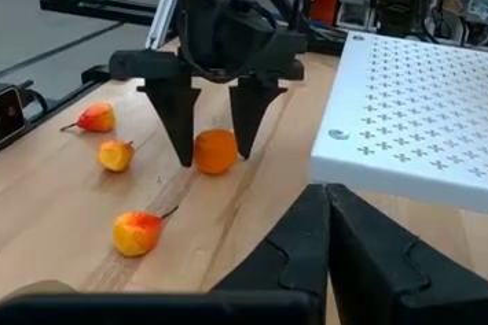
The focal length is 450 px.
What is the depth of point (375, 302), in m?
0.07
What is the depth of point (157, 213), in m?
0.35
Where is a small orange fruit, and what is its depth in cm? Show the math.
Position in the image: (135, 225)
Opposite edges: (113, 233), (160, 233)
Size in the image = 160 - 113 = 47 px
Real size ≈ 3.1 cm
Depth = focal length × real size / size in the image = 450 × 3.1 / 47 = 29.7 cm
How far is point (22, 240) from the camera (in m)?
0.31
